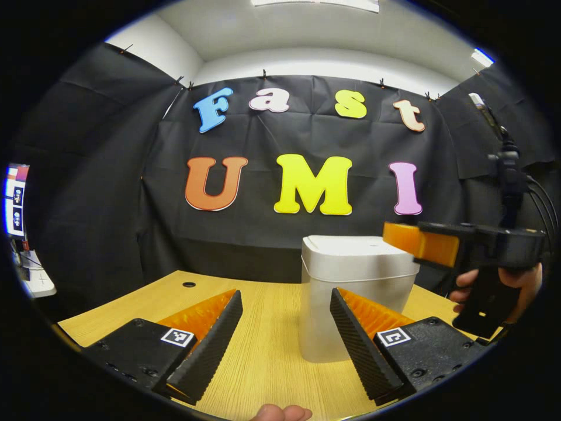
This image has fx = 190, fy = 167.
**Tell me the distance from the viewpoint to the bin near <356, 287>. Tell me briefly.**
Somewhere near 22.1 centimetres.

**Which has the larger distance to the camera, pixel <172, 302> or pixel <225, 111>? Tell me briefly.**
It's pixel <225, 111>.

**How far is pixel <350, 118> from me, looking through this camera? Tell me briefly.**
Its depth is about 83.0 centimetres.

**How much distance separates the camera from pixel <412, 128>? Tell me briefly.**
About 79.1 centimetres.

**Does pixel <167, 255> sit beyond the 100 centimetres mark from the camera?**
nope

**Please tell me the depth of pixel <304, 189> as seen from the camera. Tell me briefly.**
Estimated at 78.8 centimetres.

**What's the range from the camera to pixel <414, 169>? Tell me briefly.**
That's 75.5 centimetres.

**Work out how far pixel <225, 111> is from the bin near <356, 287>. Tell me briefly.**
105.5 centimetres

